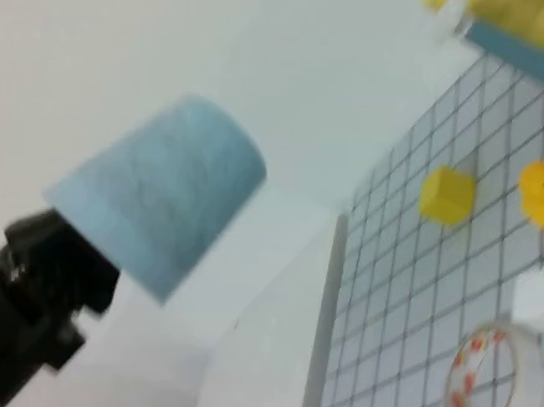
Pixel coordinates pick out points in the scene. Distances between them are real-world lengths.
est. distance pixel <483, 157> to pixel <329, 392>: 28.4 centimeters.
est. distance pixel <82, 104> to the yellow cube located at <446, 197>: 46.1 centimeters.
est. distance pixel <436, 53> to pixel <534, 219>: 26.0 centimeters.
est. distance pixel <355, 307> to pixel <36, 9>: 42.7 centimeters.
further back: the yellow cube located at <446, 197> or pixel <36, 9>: Pixel <36, 9>.
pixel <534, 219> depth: 45.7 centimeters.
